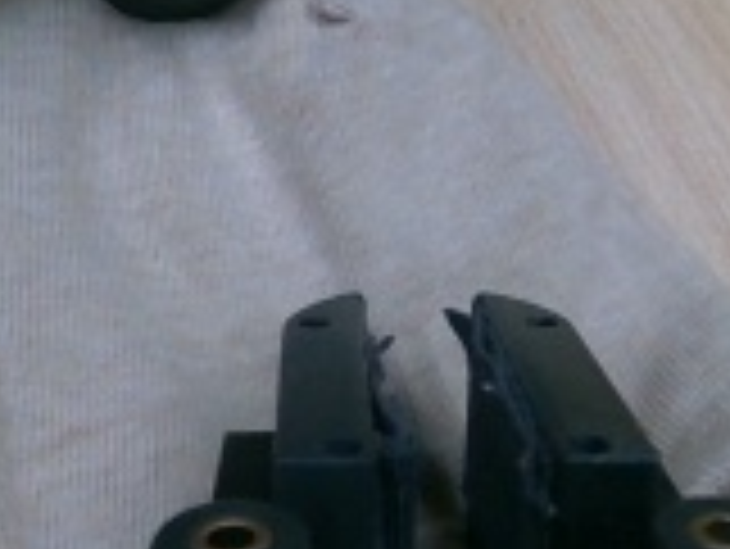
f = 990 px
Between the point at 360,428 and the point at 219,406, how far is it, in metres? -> I'd say 0.029 m.
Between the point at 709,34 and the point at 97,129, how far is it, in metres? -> I'd say 0.092 m.
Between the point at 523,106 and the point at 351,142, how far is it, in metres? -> I'd say 0.024 m.
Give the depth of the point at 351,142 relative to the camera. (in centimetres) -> About 11.9 cm from the camera.
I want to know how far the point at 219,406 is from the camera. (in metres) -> Looks like 0.099 m.
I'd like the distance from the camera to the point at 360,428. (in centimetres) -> Estimated at 7.3 cm.
